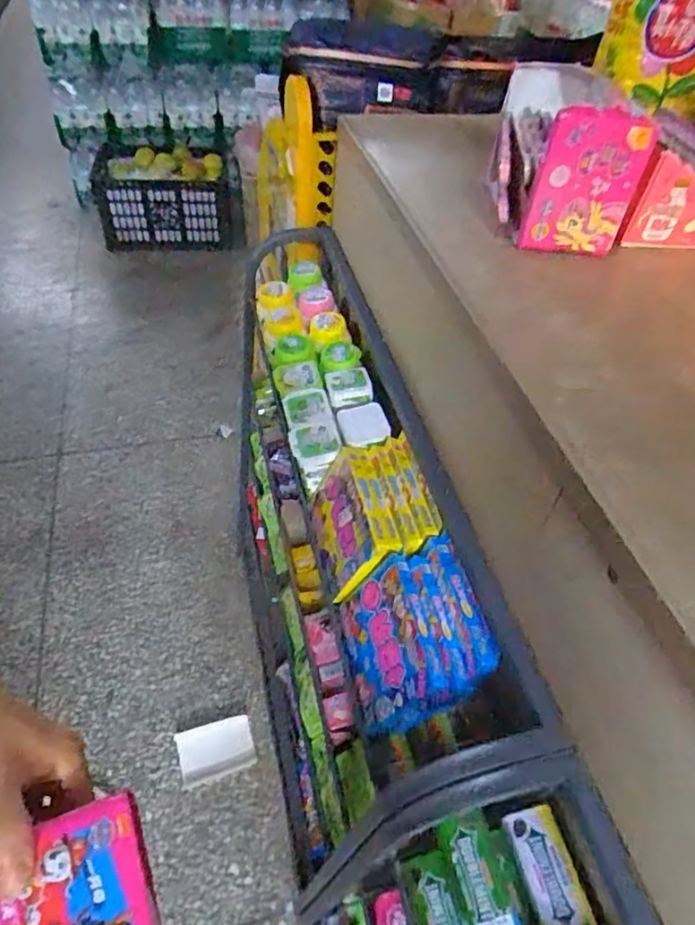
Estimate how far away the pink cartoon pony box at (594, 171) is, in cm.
41.6
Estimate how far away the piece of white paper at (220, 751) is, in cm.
102.9
